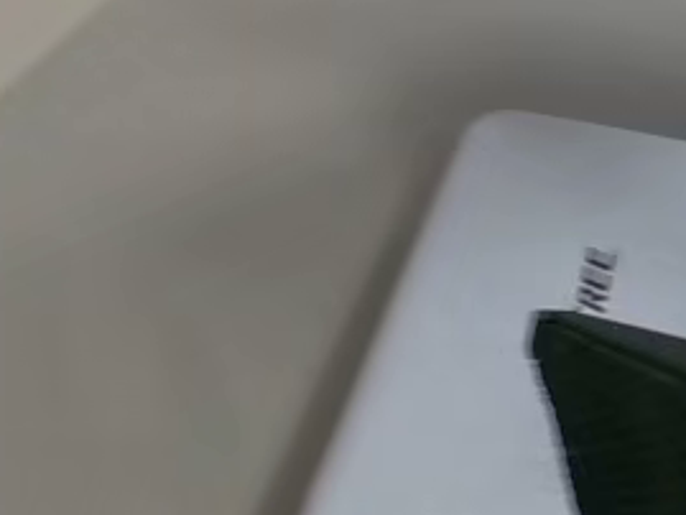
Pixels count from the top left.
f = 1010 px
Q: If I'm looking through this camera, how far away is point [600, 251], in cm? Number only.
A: 27.9
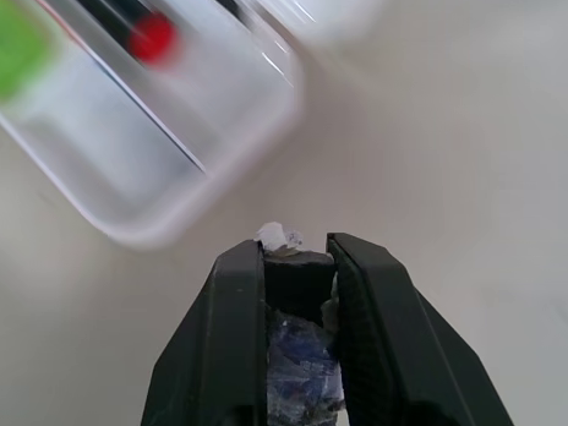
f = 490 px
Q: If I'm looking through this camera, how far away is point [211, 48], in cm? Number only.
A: 18.1
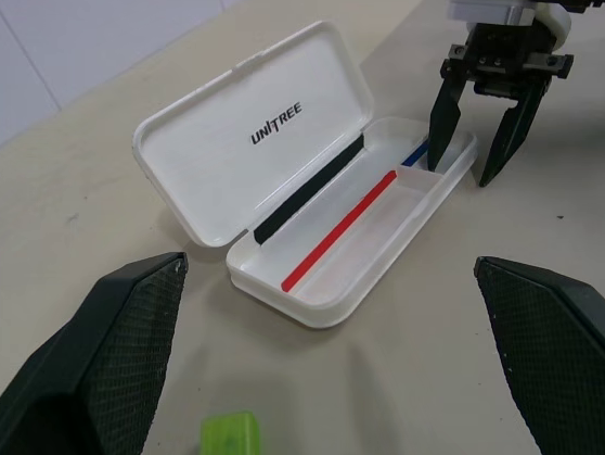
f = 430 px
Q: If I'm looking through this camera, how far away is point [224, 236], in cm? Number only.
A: 27.5
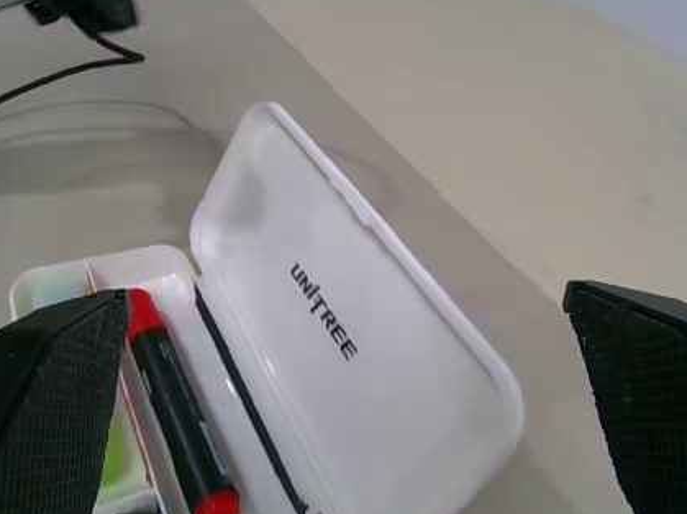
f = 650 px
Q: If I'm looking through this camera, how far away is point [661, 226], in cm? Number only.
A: 45.2
